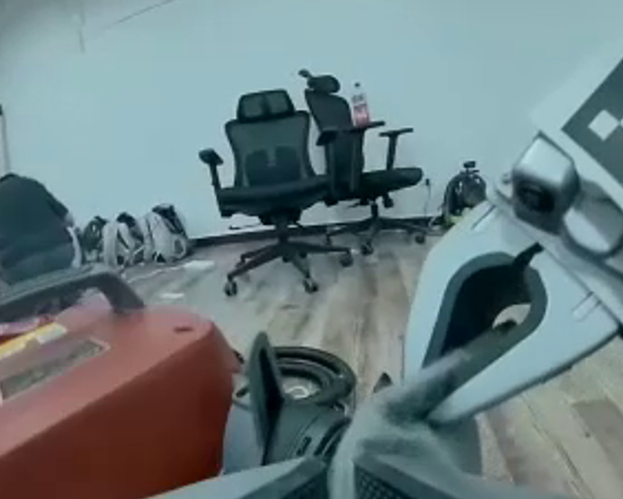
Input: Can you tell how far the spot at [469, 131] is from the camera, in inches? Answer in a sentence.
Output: The spot at [469, 131] is at a depth of 91.4in.
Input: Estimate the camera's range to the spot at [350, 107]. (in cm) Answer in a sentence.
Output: The estimated depth of the spot at [350, 107] from the camera is 236.2cm.
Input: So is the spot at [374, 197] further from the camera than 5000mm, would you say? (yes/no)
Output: No
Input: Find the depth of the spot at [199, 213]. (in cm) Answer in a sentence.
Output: In camera coordinates, the spot at [199, 213] has a depth of 280.0cm.
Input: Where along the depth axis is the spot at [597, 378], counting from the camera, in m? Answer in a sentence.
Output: From the viewpoint of this photo, the spot at [597, 378] is 0.609m away.
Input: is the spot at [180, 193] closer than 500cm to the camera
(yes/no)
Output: Yes
